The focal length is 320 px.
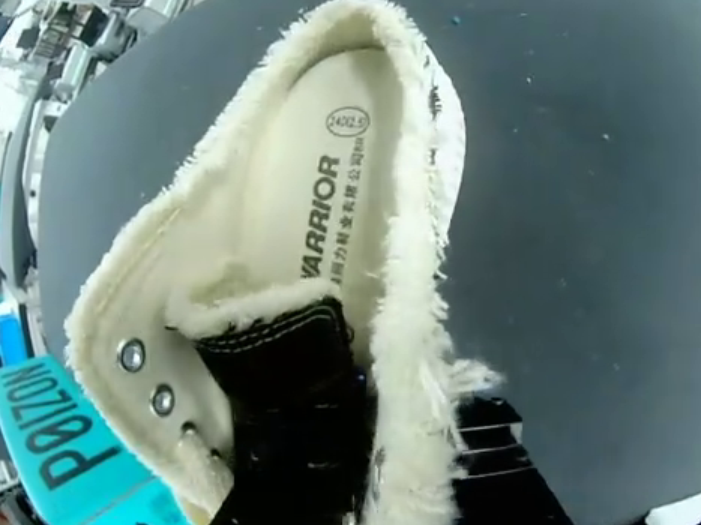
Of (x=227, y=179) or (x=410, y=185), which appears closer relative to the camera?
(x=410, y=185)

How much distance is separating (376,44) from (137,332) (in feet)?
0.383

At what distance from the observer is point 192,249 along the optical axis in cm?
8.9

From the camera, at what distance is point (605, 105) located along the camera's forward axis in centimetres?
9.2

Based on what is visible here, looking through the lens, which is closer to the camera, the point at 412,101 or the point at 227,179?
the point at 412,101

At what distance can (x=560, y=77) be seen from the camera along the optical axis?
9.8 cm

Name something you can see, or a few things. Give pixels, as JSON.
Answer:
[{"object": "black tongue", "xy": [293, 387]}]

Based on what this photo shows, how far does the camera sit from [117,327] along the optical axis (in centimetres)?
6.7

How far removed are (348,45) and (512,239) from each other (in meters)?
0.097

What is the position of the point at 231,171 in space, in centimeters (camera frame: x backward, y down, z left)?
(-9.6, -2.9, 3.9)

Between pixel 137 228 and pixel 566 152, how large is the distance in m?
0.151

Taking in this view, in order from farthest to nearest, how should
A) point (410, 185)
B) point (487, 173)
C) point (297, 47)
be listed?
1. point (487, 173)
2. point (297, 47)
3. point (410, 185)

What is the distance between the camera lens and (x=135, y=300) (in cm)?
7.2

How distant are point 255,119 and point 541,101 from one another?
11.3 centimetres

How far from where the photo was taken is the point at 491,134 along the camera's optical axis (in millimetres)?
112

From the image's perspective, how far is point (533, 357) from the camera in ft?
0.367

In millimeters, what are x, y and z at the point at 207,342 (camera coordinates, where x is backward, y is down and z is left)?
(-80, 22, 40)

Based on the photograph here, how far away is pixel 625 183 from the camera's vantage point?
92 mm
